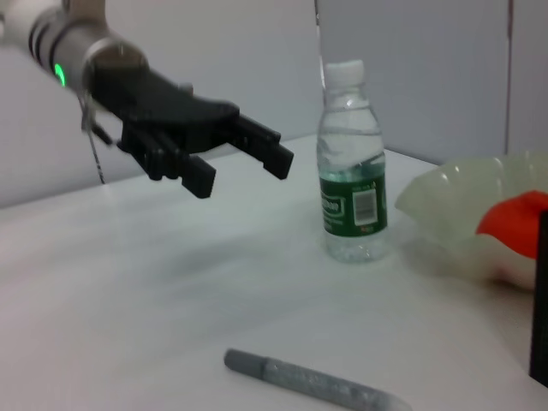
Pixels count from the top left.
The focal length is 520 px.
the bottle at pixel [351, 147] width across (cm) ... 5.6
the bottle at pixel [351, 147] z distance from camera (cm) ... 43.4
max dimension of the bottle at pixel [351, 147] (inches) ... 6.8
